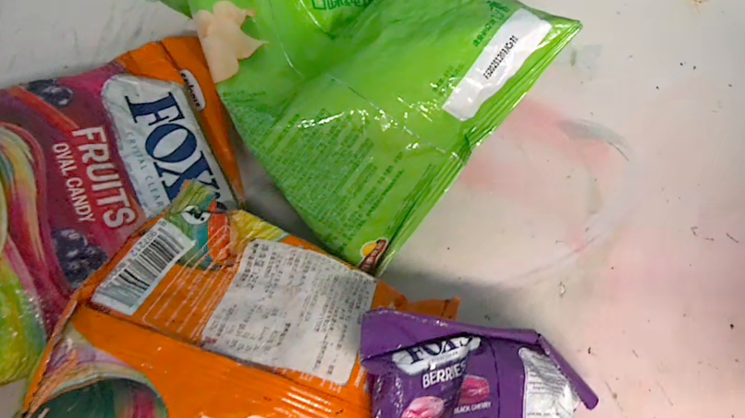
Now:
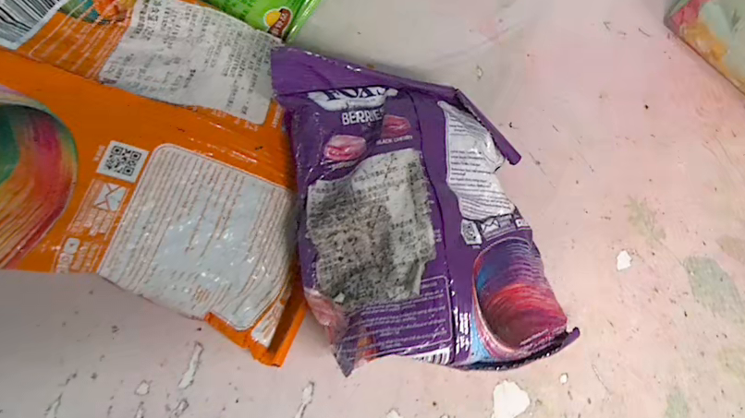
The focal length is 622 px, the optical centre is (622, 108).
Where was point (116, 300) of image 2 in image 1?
out of view
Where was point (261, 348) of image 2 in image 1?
out of view
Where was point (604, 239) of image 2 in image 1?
out of view
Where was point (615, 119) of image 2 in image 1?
[697, 344]
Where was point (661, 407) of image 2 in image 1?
out of view
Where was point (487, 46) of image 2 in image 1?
[571, 262]
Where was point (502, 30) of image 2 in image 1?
[587, 243]
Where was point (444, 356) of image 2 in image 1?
out of view
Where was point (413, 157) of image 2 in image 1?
out of view
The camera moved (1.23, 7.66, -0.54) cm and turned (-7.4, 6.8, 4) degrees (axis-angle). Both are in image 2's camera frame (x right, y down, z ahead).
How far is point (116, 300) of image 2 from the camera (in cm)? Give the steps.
In image 1: out of view, so can't triangulate
Depth by eye ≈ 24.6 cm
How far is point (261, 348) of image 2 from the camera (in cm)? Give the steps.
In image 1: out of view, so can't triangulate
Depth by eye ≈ 25.5 cm
